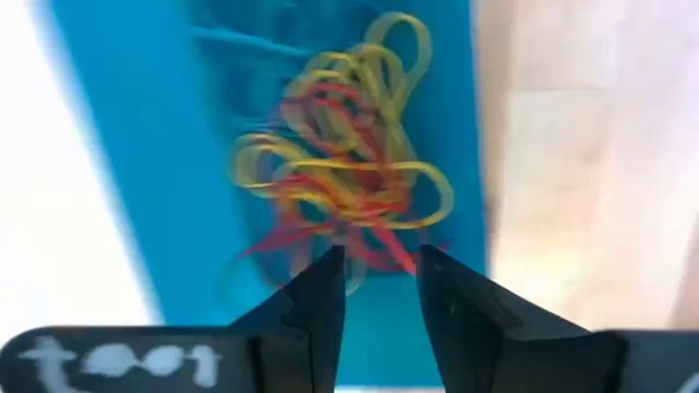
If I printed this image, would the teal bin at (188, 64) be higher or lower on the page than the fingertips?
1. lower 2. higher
2.
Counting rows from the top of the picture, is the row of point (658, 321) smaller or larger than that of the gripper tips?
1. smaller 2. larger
2.
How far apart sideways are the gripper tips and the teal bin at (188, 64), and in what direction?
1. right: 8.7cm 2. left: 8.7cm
2.
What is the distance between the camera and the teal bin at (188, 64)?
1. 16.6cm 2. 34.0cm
1.
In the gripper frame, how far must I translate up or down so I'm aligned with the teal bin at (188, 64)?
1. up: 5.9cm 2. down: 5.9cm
1.
